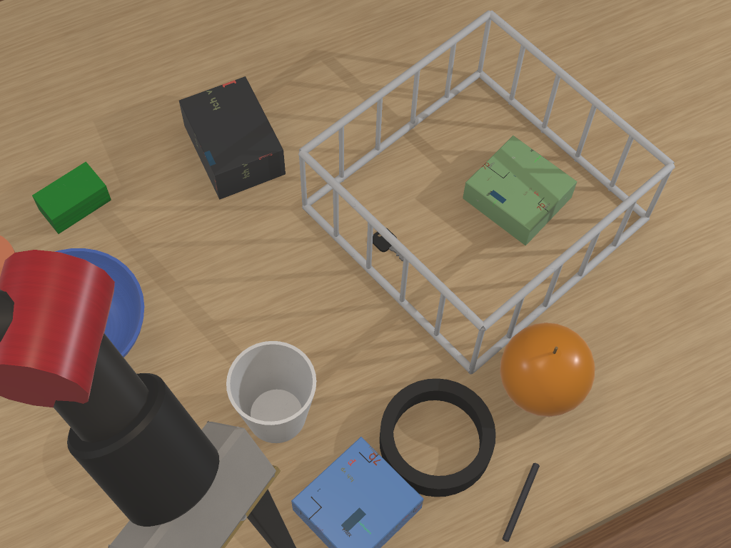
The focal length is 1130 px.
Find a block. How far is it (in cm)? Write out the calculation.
Pixel: (72, 198)
Edge pixels: (43, 215), (100, 179)
Size in pixels = sqrt((100 - 43)^2 + (215 - 179)^2) = 67 px
Actual size ≈ 6.2 cm
Distance = focal length * actual size / size in pixels = 1130 * 6.2 / 67 = 104.6 cm
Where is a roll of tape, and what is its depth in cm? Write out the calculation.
Pixel: (454, 397)
Edge pixels: (397, 393), (481, 477)
Size in pixels = sqrt((481 - 397)^2 + (477 - 393)^2) = 119 px
Actual size ≈ 10.1 cm
Distance = focal length * actual size / size in pixels = 1130 * 10.1 / 119 = 95.9 cm
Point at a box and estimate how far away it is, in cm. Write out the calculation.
Pixel: (357, 500)
Edge pixels: (320, 538), (393, 469)
Size in pixels = sqrt((393 - 320)^2 + (538 - 469)^2) = 100 px
Actual size ≈ 8.3 cm
Distance = focal length * actual size / size in pixels = 1130 * 8.3 / 100 = 93.8 cm
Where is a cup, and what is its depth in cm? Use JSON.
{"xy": [272, 389], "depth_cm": 99.5}
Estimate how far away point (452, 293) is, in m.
0.933
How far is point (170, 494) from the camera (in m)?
0.685
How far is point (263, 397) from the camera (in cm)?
99.1
